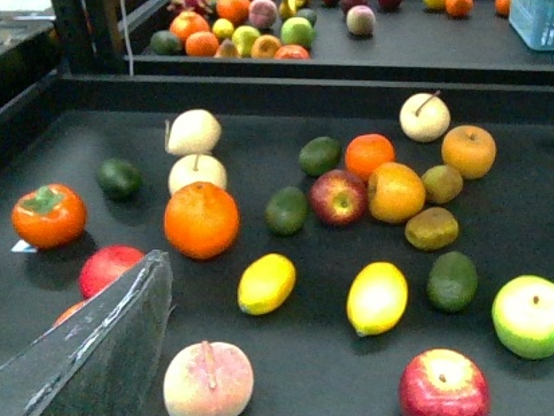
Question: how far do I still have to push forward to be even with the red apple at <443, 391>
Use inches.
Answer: Around 9.0 inches.

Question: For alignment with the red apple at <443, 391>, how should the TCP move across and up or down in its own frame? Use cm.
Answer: Right: 8.2 centimetres / down: 35.1 centimetres.

